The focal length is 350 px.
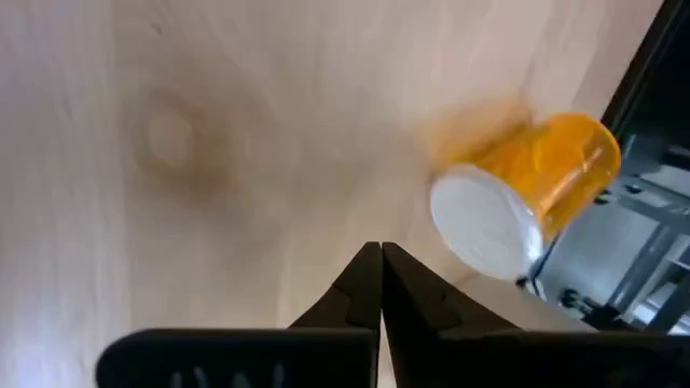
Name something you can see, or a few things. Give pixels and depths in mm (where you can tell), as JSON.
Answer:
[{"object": "bottle", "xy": [539, 178], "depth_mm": 129}, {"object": "white cap", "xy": [485, 224]}]

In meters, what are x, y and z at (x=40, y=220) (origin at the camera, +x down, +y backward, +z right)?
(0.005, -0.076, -0.068)

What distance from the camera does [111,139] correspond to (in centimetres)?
7.7

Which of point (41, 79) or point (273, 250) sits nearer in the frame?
point (41, 79)

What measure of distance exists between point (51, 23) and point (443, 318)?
0.291 ft

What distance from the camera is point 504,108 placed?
0.485 feet

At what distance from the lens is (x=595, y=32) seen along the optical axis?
0.160 meters

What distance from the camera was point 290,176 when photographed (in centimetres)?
10.6

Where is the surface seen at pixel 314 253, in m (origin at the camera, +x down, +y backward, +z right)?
(0.020, -0.126, -0.012)

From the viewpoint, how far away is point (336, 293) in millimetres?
71

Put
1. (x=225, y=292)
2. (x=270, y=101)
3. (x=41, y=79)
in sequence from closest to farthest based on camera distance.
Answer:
(x=41, y=79), (x=270, y=101), (x=225, y=292)

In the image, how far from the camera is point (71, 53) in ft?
0.218

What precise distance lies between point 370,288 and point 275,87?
0.056 m

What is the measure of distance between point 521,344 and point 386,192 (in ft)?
0.326

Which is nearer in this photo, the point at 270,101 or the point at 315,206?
the point at 270,101

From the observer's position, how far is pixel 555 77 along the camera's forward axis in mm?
159

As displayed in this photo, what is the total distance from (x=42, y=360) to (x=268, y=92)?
9.1 cm

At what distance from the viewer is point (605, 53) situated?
17.3 centimetres
